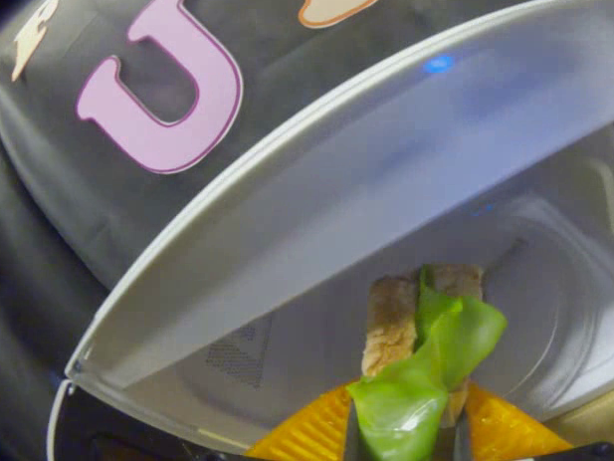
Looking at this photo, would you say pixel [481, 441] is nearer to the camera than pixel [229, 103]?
Yes.
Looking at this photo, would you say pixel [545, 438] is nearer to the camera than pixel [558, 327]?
Yes.
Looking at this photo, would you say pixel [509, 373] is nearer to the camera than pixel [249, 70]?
Yes.
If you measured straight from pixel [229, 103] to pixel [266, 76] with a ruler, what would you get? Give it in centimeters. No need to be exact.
The distance separating pixel [229, 103] and pixel [266, 76] is roughly 7 centimeters.
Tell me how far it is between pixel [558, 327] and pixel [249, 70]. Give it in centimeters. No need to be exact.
Pixel [558, 327] and pixel [249, 70] sit about 46 centimeters from each other.
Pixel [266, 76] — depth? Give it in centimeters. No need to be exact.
In this image, the depth of pixel [266, 76] is roughly 38 centimeters.
